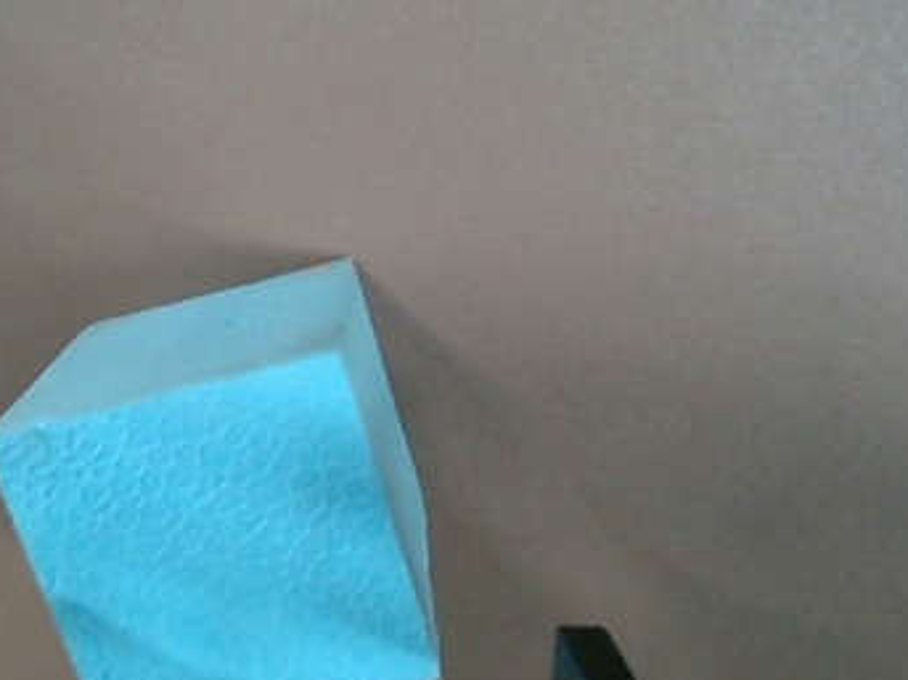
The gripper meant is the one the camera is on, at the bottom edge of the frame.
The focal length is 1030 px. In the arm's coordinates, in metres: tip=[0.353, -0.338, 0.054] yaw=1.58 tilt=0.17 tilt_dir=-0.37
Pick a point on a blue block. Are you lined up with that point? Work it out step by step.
Blue block: at (223, 511)
Going straight down, the gripper lands at: (253, 674)
Error right in the picture ≈ -0.003 m
Error up in the picture ≈ 0.032 m
Picture right, in the arm's axes = (cos(yaw), sin(yaw)) = (cos(1.58), sin(1.58)) = (-0.009, 1.000)
Picture up, in the arm's axes = (-sin(yaw), cos(yaw)) = (-1.000, -0.009)
Move = error right × picture right + error up × picture up = -0.003 × (-0.009, 1.000) + 0.032 × (-1.000, -0.009) = (-0.032, -0.003) m
Goal = tip + move = (0.353, -0.338) + (-0.032, -0.003) = (0.321, -0.341) m
Length of the move = √((-0.032)² + (-0.003)²) = 0.032 m
Lined up (within 0.02 m)? 0.032 ≥ 0.02, so no
